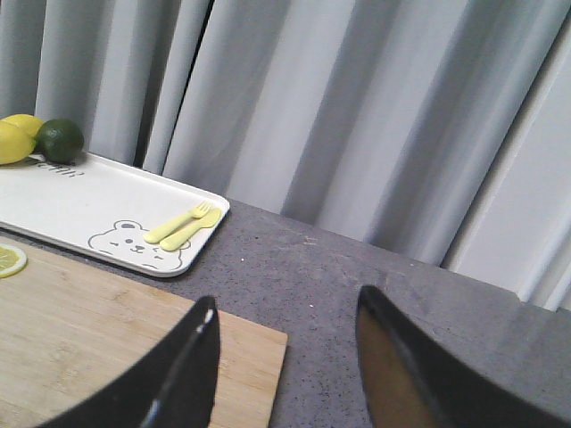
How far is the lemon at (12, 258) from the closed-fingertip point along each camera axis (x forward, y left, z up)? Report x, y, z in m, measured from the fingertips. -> 0.321, 0.269, -0.022
